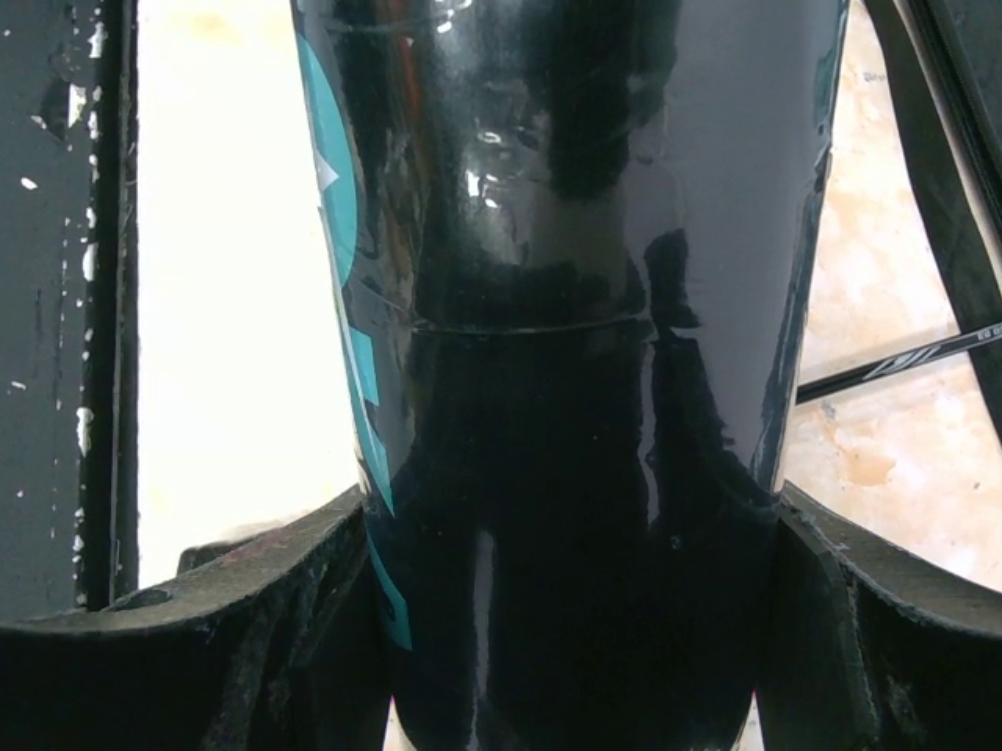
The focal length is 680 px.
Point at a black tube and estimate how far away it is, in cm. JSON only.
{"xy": [570, 147], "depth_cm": 6.2}
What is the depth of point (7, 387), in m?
0.243
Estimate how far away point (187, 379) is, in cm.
25.3
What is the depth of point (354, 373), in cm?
8.3
